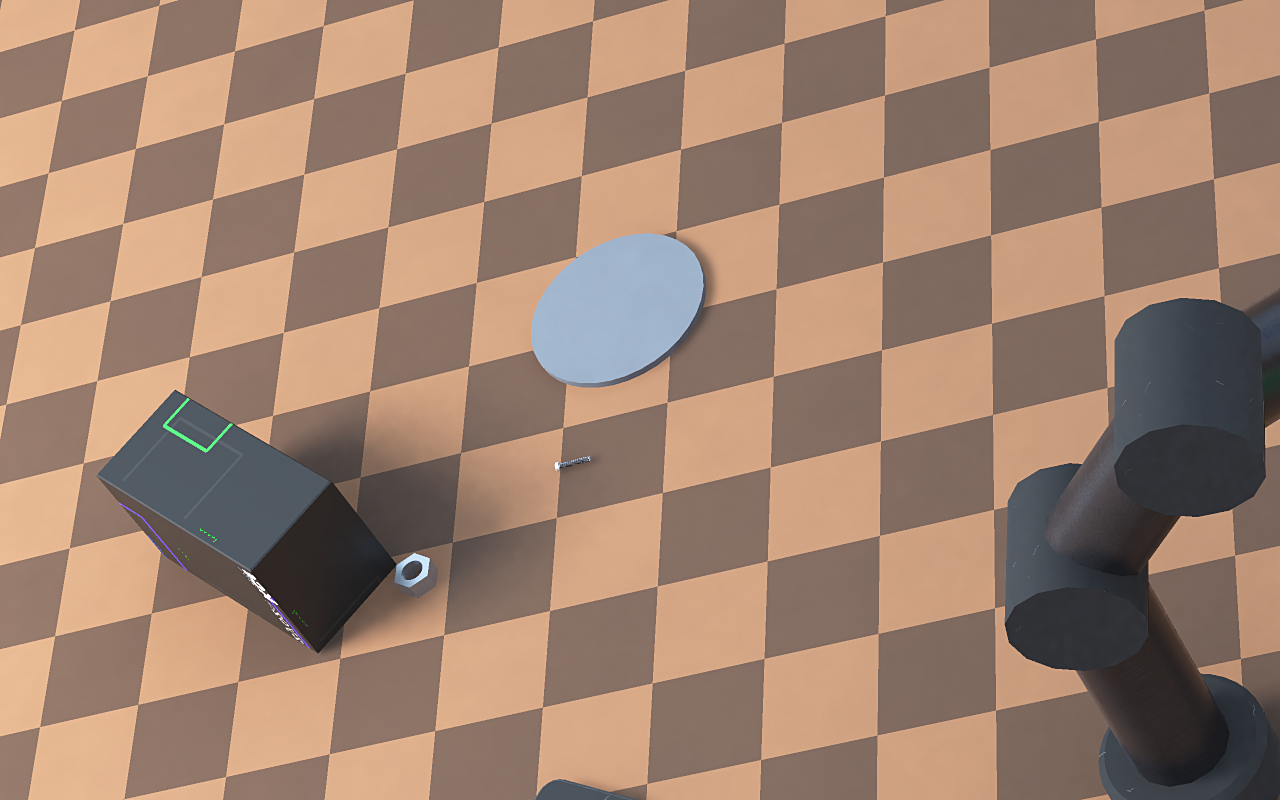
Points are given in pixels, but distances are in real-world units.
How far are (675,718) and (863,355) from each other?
0.739 ft

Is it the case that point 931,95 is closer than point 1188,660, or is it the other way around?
point 1188,660

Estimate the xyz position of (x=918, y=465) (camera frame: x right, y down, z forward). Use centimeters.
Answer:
(13.9, 3.3, 208.9)

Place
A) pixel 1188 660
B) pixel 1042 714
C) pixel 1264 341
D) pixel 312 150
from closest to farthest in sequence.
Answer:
pixel 1264 341 → pixel 1188 660 → pixel 1042 714 → pixel 312 150

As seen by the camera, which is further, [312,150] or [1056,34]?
[312,150]

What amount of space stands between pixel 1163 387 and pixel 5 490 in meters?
0.899

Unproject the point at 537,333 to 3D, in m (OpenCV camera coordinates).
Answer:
(-0.055, -0.036, 2.254)

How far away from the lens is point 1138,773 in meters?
1.875

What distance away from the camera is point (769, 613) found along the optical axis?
207.0cm

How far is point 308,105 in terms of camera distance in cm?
245.7

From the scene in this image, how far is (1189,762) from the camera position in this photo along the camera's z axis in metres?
1.851

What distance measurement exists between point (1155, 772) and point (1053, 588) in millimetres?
158

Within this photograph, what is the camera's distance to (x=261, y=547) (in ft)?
7.002

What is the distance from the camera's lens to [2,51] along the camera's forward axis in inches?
102.83

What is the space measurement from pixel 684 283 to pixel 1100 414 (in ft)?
0.897

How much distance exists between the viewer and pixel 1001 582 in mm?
2021

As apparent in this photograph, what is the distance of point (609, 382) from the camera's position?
2.210 metres
